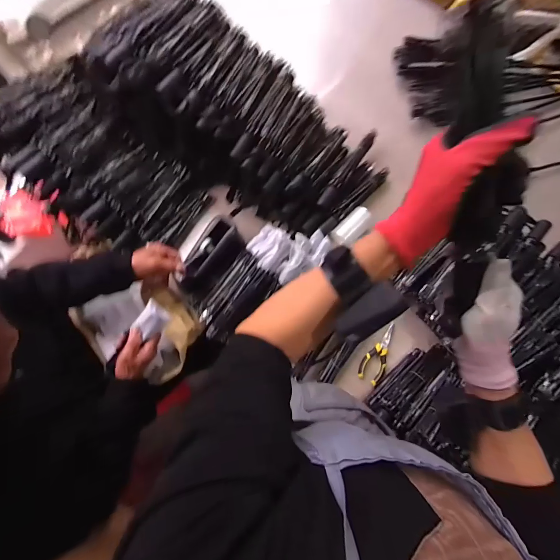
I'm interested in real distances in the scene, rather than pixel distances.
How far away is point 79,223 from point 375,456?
80.1 centimetres

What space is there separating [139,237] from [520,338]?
89.9 centimetres

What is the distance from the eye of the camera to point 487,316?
304mm

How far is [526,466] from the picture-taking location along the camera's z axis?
0.335 metres

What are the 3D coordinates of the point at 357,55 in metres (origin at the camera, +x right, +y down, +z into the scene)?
(0.279, -0.807, 1.112)

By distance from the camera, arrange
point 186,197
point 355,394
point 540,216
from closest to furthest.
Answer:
point 355,394 → point 186,197 → point 540,216

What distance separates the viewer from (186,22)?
25.22 inches

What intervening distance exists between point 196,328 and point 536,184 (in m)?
1.191

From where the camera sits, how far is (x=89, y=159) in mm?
737

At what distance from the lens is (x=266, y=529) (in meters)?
0.174

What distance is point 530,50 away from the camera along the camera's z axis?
1.082 metres

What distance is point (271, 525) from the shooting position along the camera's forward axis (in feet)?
0.581

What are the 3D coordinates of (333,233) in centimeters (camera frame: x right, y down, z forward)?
(13.9, -12.1, 80.3)

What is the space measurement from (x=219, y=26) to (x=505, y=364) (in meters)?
0.814

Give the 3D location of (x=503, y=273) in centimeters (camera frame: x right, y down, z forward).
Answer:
(22.0, -0.6, 30.5)

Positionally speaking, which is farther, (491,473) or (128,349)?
(128,349)

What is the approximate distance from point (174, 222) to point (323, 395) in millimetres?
583

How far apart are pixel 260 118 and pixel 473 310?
0.609 meters

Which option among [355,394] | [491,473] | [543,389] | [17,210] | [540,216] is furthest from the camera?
[17,210]

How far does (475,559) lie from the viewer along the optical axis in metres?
0.218

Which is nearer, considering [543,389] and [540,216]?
[543,389]

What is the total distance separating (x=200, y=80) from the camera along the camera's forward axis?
0.635 meters

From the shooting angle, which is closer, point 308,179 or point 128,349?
point 128,349
